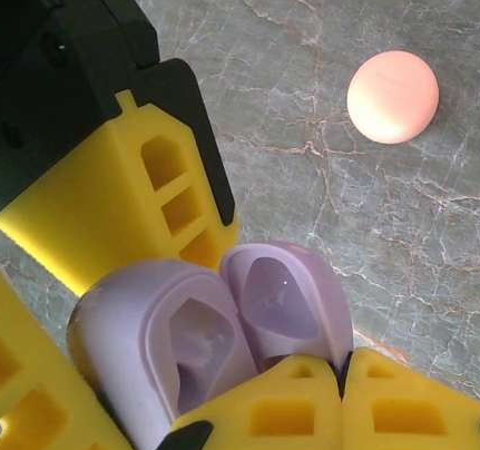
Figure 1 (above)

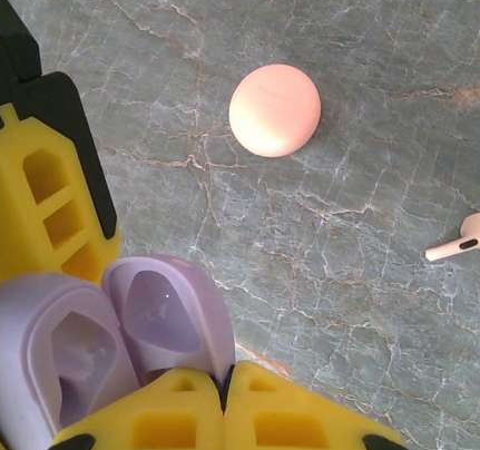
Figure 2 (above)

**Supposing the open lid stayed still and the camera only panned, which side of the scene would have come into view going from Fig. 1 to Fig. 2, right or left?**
Right.

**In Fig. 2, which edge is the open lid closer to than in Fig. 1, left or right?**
Left.

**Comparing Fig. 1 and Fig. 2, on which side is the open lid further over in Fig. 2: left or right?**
Left.

